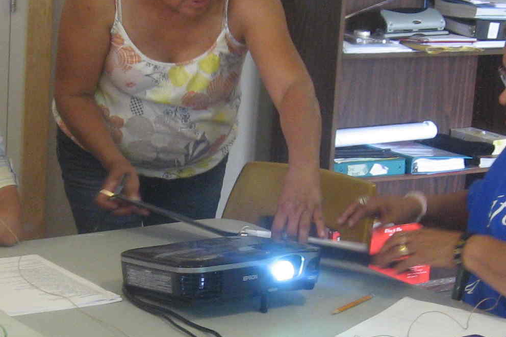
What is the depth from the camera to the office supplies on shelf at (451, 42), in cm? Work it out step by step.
Opposite edges: (400, 42), (504, 42)
True span parallel to the image plane ≈ 39.3 cm
Apparent span = 504 − 400 = 104 px
Focal length ≈ 1200 px
Depth = focal length × true span ÷ apparent span = 1200 × 39.3 ÷ 104 = 453.5 cm
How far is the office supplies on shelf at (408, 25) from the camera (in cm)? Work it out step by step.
Opposite edges: (378, 23), (445, 22)
True span parallel to the image plane ≈ 25.0 cm
Apparent span = √((445 − 378)² + (23 − 22)²) = 67 px
Depth = focal length × true span ÷ apparent span = 1200 × 25.0 ÷ 67 = 447.8 cm
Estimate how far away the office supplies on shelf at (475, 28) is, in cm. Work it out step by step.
Opposite edges: (445, 27), (501, 30)
True span parallel to the image plane ≈ 21.5 cm
Apparent span = √((501 − 445)² + (30 − 27)²) = 56 px
Depth = focal length × true span ÷ apparent span = 1200 × 21.5 ÷ 56 = 460.7 cm
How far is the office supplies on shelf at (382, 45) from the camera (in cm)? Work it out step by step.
Opposite edges: (342, 49), (413, 49)
True span parallel to the image plane ≈ 26.1 cm
Apparent span = 413 − 342 = 71 px
Depth = focal length × true span ÷ apparent span = 1200 × 26.1 ÷ 71 = 441.1 cm
